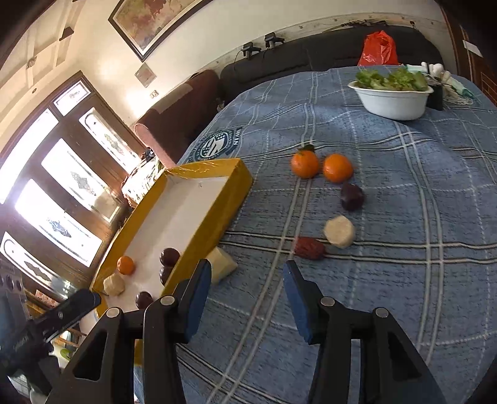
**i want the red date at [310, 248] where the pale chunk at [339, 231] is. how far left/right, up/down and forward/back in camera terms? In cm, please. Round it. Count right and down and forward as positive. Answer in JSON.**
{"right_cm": 3, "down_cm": -1, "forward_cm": -1}

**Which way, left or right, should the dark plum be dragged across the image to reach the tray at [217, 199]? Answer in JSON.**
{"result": "left"}

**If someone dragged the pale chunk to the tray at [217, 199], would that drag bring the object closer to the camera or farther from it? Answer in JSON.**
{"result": "farther"}

